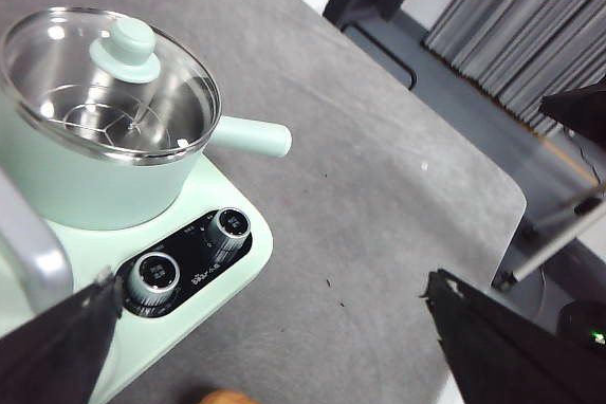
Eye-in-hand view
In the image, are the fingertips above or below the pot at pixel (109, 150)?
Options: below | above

below

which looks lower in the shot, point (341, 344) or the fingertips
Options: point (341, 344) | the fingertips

point (341, 344)

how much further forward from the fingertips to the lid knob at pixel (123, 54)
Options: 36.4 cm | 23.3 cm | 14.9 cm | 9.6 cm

23.3 cm

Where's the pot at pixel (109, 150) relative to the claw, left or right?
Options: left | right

left

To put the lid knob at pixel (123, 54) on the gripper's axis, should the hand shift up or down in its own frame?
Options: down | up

up

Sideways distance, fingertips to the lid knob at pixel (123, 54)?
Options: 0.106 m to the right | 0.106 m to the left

0.106 m to the left

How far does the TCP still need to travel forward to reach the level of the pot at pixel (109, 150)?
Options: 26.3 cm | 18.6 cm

18.6 cm

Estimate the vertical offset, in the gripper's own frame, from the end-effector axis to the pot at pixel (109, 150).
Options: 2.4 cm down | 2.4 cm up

2.4 cm down

